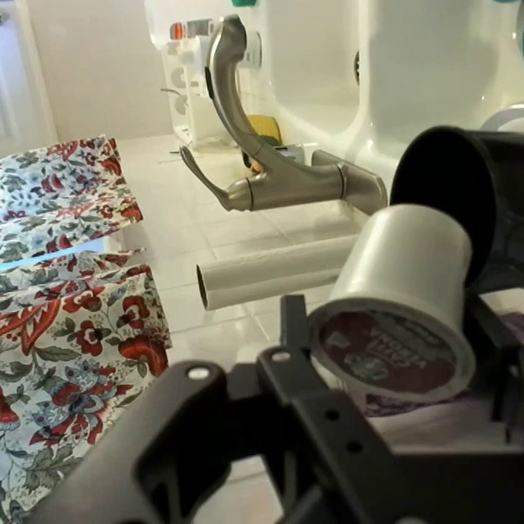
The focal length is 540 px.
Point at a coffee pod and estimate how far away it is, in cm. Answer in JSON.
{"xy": [385, 328], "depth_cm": 14.2}
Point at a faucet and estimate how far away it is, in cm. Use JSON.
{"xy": [292, 183], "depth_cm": 77.5}
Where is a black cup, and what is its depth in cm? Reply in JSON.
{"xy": [510, 181], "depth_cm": 21.1}
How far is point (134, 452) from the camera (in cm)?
9.3
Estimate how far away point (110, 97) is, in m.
1.503
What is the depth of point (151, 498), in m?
0.088
